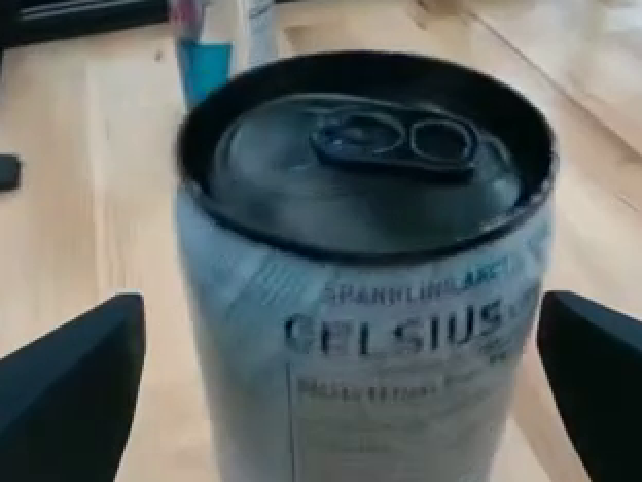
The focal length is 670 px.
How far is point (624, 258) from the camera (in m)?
0.287
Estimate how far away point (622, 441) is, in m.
0.085
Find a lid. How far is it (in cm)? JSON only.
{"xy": [367, 155], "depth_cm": 8.9}
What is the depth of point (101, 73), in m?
0.443
